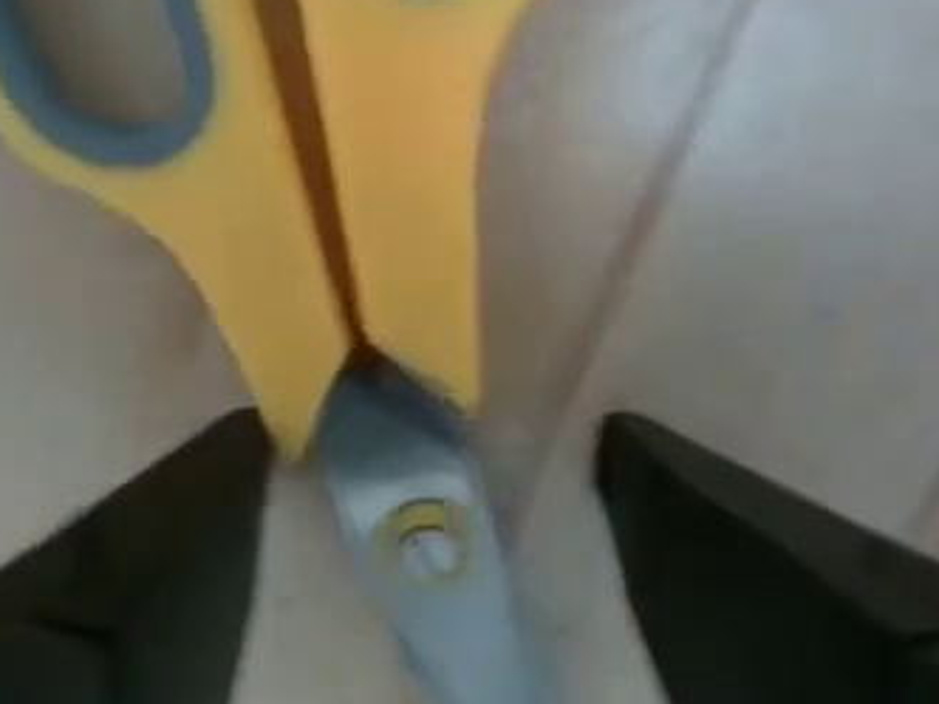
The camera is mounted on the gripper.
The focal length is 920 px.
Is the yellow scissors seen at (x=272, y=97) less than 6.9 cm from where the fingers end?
yes
